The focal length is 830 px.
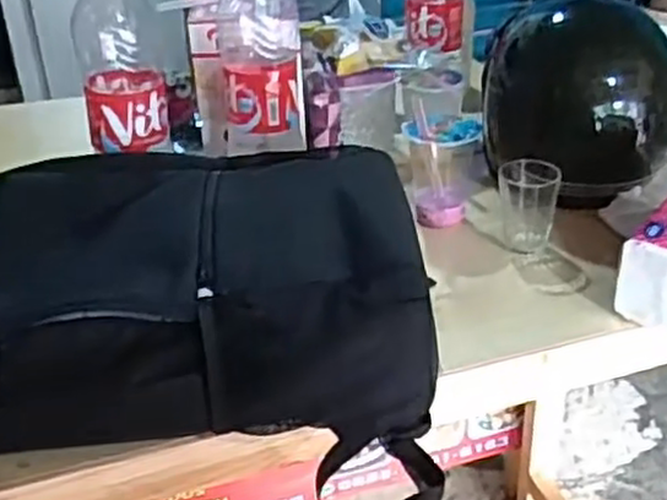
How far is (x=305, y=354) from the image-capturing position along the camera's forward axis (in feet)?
2.261

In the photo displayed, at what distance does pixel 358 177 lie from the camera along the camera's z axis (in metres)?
0.818

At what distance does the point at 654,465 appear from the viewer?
166.6 centimetres

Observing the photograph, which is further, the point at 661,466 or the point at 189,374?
the point at 661,466

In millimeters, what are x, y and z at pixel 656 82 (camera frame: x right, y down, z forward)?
(385, -200, 959)

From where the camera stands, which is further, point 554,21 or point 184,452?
point 554,21

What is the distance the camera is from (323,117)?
1.069 metres

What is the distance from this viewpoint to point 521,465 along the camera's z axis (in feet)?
4.898

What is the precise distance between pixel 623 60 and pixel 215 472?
64.1 cm

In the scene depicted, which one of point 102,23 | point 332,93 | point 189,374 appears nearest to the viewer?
point 189,374

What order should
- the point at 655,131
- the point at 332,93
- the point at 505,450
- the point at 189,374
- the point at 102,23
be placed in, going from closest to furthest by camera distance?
1. the point at 189,374
2. the point at 102,23
3. the point at 655,131
4. the point at 332,93
5. the point at 505,450

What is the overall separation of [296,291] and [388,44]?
1.736ft

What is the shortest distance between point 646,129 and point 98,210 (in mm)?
630

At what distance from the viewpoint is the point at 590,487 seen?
160.0 cm

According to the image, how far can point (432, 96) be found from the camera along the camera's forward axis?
1071 mm

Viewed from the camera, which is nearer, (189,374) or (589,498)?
(189,374)

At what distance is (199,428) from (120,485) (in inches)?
3.75

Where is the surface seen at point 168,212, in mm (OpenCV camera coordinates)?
(-144, -33, 743)

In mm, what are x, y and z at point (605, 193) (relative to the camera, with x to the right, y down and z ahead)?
(331, -70, 987)

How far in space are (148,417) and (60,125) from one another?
0.772 meters

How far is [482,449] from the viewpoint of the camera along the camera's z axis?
1.505 m

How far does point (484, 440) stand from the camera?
1492mm

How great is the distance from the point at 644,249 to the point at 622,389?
1.217m
